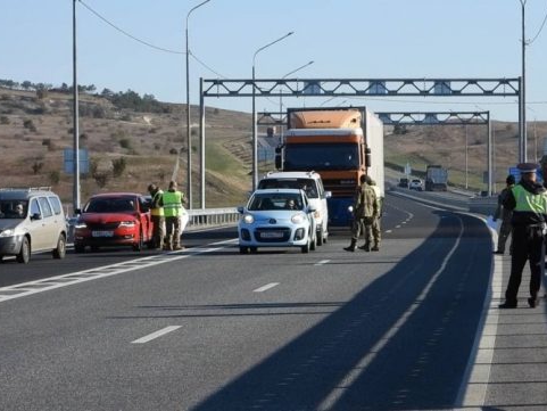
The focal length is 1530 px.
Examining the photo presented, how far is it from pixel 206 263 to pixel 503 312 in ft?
44.3

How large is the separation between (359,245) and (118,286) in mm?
16920

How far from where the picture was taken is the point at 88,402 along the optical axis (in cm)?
1170

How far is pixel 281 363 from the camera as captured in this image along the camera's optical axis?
1416cm

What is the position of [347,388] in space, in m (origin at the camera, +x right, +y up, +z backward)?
(0.60, -1.49, -12.43)

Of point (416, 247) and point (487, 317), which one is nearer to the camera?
point (487, 317)

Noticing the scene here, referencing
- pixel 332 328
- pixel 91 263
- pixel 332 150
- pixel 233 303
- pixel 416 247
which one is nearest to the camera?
pixel 332 328

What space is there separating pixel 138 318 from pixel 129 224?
1972cm

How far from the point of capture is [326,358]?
1460 cm

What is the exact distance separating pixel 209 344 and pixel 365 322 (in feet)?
9.54

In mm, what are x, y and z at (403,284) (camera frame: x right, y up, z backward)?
(2133, -1291, -25089)

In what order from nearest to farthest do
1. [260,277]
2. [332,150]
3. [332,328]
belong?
[332,328], [260,277], [332,150]

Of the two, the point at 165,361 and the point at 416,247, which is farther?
the point at 416,247

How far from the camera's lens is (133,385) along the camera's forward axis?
41.7ft

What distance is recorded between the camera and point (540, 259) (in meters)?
20.2

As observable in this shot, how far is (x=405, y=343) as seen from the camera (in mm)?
15914

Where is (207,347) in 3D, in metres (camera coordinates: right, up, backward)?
(-0.67, -1.45, -15.59)

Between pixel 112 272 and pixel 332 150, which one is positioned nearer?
pixel 112 272

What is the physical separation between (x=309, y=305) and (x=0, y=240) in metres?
13.3

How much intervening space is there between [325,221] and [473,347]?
27.1 m

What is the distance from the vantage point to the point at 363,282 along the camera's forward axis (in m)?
25.5

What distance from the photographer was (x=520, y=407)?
11.4 metres

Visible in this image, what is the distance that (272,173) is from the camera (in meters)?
43.9
